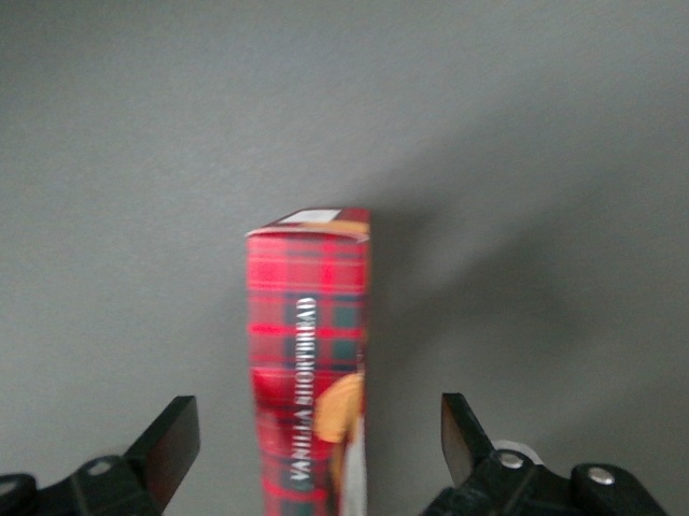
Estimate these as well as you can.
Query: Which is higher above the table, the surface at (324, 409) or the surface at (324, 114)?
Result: surface at (324, 409)
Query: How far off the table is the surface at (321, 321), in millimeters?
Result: 106
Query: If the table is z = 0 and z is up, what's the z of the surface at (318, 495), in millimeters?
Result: 106
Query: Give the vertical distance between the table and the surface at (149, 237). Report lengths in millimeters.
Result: 0
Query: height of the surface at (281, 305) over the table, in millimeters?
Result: 106
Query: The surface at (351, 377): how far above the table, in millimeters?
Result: 104
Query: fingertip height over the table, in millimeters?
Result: 88
